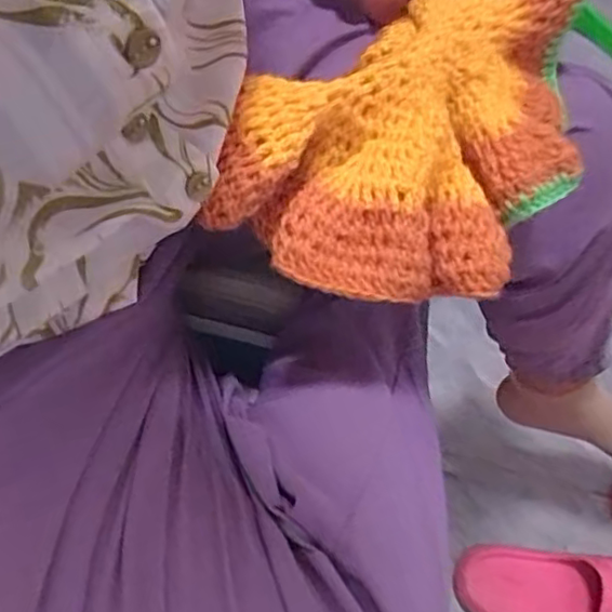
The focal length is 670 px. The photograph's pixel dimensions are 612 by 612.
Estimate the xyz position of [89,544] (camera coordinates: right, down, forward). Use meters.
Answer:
(-0.091, 0.100, 0.284)

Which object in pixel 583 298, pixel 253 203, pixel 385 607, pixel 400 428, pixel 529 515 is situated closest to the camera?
pixel 385 607

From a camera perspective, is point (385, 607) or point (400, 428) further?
point (400, 428)

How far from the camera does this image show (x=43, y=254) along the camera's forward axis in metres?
0.258

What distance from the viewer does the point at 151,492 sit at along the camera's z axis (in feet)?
0.981

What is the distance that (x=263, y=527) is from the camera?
0.978 feet

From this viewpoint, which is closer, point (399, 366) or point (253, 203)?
point (253, 203)

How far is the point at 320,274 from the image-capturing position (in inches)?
12.11

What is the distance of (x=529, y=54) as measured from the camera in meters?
0.400

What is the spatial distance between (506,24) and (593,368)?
413mm

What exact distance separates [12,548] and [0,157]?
176 mm

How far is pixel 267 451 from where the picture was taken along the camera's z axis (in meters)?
0.332

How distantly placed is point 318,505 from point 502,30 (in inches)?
10.71

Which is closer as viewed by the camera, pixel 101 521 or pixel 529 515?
pixel 101 521

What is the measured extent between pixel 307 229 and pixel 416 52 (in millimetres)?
110

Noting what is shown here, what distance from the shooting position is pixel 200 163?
0.299 metres

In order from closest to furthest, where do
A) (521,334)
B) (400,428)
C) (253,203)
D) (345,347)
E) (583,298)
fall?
(253,203) → (400,428) → (345,347) → (583,298) → (521,334)

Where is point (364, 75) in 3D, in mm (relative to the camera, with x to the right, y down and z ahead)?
(30, -116, 333)

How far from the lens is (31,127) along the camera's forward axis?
197 millimetres

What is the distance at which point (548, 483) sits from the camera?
3.184 feet

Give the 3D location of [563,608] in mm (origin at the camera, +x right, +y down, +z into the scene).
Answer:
(329, 385, 872)

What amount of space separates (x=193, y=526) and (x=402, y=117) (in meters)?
0.214

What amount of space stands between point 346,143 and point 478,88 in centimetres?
7.6
